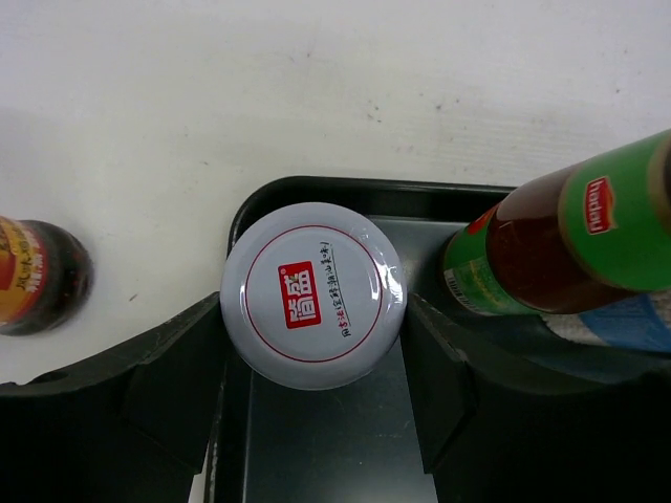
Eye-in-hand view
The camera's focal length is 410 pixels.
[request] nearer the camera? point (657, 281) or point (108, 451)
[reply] point (108, 451)
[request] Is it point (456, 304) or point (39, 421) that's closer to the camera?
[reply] point (39, 421)
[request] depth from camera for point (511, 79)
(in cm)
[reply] 26.2
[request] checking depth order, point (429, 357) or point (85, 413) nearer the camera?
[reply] point (85, 413)
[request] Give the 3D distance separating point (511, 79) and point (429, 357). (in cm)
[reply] 23.0
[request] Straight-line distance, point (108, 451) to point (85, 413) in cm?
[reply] 1.1
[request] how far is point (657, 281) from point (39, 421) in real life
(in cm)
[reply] 13.5
